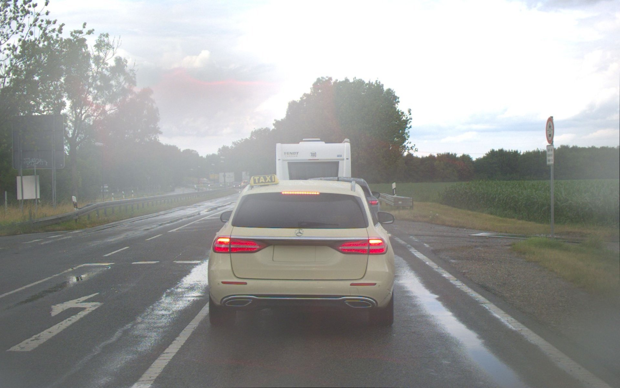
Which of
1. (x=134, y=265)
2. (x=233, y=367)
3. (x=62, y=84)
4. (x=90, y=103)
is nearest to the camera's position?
(x=233, y=367)

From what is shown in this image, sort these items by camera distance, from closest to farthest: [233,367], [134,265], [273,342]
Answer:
[233,367], [273,342], [134,265]

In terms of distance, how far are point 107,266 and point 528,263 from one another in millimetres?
7831

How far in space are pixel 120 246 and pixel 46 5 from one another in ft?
95.6

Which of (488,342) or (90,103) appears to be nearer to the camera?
(488,342)

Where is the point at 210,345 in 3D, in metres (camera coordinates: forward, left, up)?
(9.93, 0.87, -1.38)

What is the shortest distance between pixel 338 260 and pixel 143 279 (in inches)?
284

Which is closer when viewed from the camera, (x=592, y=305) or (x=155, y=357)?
(x=155, y=357)

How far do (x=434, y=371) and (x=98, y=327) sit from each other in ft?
13.0

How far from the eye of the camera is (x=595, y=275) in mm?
17517

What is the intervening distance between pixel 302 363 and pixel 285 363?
0.38m

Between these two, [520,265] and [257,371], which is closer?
[257,371]

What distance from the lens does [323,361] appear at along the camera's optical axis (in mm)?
9754

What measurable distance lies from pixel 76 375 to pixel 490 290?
26.0ft

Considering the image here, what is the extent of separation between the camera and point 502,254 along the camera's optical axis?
73.0 feet

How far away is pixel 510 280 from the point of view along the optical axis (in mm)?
17147

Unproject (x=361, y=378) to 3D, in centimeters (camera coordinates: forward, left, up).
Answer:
(842, -41, -142)

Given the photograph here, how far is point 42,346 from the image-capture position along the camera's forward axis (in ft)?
32.9

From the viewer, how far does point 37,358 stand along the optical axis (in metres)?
9.32

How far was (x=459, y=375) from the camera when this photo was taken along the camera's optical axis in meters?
8.42

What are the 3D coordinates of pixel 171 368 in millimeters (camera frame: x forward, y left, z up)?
(8761, 1080, -1402)

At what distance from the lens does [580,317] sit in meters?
12.7

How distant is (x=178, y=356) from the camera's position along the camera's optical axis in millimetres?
9266
